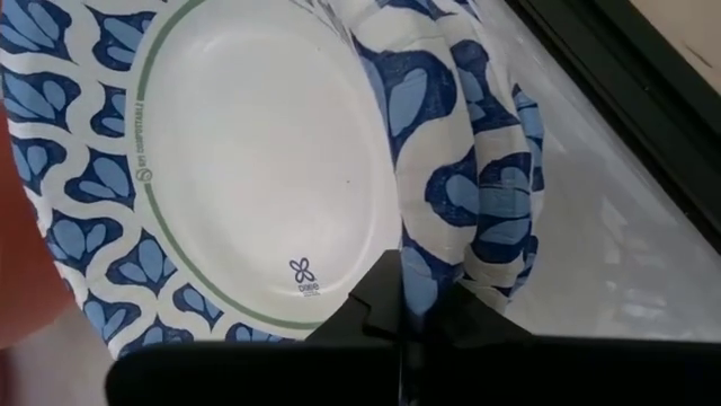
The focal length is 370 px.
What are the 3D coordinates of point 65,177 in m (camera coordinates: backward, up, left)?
(-0.155, 0.012, 0.127)

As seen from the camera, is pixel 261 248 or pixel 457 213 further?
pixel 261 248

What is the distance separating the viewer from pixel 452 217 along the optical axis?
0.073m

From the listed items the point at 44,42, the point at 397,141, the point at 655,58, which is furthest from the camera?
the point at 44,42

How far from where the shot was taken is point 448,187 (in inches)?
2.86

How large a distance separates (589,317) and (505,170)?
8.5 cm

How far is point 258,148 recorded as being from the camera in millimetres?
155

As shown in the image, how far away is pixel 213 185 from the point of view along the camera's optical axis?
6.64 inches

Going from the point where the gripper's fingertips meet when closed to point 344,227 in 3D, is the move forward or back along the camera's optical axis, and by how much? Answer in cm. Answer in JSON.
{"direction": "forward", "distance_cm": 3.9}

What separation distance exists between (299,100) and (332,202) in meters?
0.041

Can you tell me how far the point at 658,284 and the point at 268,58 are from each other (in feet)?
0.517

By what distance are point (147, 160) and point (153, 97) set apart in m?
0.029

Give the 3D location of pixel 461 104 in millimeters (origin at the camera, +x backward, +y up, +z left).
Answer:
(-72, 20, -19)

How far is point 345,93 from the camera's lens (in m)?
0.128

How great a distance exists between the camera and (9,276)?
168 mm

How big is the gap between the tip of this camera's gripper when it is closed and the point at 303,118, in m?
0.069

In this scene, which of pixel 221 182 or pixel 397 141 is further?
pixel 221 182

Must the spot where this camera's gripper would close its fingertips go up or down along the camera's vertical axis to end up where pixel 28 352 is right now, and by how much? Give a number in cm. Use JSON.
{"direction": "down", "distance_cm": 10.2}

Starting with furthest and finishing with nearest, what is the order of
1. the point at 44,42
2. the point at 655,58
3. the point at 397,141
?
the point at 44,42
the point at 655,58
the point at 397,141

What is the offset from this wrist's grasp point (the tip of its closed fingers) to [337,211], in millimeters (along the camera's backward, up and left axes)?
(-40, 16, 21)

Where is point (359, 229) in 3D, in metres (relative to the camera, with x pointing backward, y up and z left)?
(-0.144, -0.010, 0.001)

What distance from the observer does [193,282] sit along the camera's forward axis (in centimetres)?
16.8

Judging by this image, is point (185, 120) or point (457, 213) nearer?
point (457, 213)

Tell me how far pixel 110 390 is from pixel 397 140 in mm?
58

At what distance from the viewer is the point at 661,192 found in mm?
118

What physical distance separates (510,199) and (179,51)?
0.137m

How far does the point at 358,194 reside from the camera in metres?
0.141
